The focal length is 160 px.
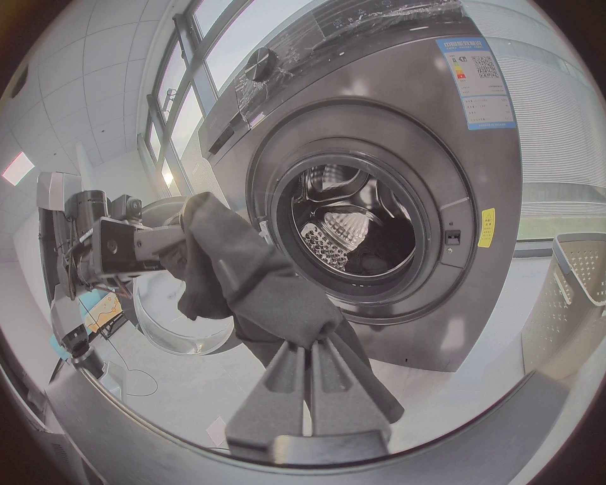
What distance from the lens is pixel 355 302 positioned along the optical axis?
355mm

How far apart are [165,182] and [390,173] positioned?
12.916 ft

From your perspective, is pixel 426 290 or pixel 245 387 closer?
pixel 426 290

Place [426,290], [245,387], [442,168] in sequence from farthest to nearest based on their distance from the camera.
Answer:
[245,387] → [426,290] → [442,168]

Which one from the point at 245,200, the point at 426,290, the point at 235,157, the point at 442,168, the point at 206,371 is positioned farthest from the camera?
the point at 206,371

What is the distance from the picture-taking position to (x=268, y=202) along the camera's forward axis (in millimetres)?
342

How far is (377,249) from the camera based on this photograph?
0.444m

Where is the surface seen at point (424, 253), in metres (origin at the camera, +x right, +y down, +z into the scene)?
(0.183, 0.017, 0.213)

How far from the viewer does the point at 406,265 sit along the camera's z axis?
0.983 ft

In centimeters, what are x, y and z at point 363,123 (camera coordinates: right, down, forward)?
(7.6, -15.1, 17.3)

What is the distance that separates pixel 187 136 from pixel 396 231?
2317mm

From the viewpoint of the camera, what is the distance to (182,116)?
4.514 ft

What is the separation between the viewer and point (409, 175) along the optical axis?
17.9 cm

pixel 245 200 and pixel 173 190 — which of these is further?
pixel 173 190

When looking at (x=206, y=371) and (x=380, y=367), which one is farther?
(x=206, y=371)

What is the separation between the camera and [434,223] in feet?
0.615

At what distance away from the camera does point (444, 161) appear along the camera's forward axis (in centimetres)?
14.1

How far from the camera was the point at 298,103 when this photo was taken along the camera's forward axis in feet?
0.625

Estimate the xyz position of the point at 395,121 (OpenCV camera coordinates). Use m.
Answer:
(0.108, -0.142, 0.149)

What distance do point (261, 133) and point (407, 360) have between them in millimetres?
651

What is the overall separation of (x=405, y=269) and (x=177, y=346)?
57.7 cm

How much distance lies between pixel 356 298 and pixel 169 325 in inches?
19.70

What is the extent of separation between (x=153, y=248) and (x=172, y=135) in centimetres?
280.9
